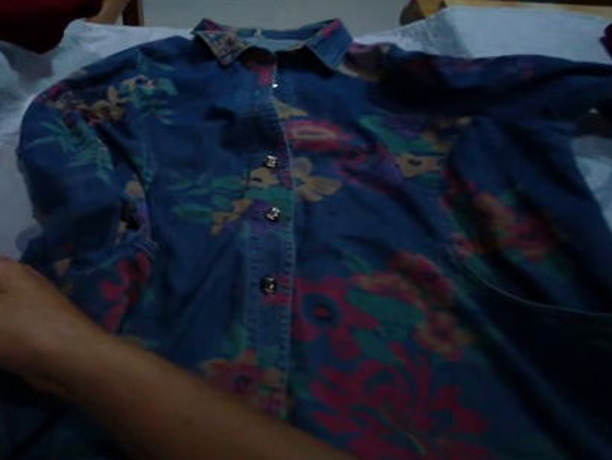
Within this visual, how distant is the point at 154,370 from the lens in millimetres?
252

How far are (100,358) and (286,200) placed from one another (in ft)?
0.83

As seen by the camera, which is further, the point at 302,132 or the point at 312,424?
the point at 302,132

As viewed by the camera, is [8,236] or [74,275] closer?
[74,275]

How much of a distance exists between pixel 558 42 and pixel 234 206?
489 millimetres

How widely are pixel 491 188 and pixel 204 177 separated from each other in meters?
0.25

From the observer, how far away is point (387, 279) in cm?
43.7

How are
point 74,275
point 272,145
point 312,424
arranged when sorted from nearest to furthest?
1. point 74,275
2. point 312,424
3. point 272,145

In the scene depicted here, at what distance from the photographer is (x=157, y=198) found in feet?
1.40

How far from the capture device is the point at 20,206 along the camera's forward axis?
397mm

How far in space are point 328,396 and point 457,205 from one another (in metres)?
0.24

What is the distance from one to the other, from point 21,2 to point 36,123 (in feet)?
0.58

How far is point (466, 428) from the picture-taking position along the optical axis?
0.38m

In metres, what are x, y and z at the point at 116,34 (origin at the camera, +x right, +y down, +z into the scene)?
(-0.257, -0.368, 0.570)

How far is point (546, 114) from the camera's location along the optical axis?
0.48 meters

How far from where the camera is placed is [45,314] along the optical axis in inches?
9.75

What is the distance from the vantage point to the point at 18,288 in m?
0.26

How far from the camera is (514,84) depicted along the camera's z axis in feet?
1.58

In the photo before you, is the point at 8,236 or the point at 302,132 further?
the point at 302,132

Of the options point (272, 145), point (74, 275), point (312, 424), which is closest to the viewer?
point (74, 275)

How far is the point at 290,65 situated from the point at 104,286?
457mm

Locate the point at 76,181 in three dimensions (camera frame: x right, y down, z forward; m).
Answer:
(-0.168, -0.042, 0.320)

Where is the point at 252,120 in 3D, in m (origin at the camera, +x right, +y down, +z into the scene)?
(-0.048, -0.144, 0.465)
